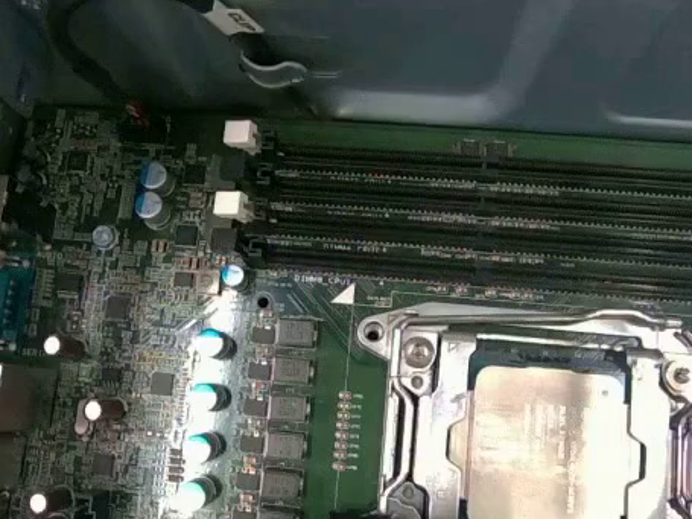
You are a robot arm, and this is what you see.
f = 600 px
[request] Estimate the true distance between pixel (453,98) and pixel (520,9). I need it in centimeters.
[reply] 4.1 centimeters
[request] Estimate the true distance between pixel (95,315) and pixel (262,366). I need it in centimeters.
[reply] 5.3 centimeters
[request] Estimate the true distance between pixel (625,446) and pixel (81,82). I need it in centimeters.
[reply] 18.1 centimeters
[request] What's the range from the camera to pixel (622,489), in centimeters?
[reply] 15.3 centimeters
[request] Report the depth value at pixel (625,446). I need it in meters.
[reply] 0.155 meters
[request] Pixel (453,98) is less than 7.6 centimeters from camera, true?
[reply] nope
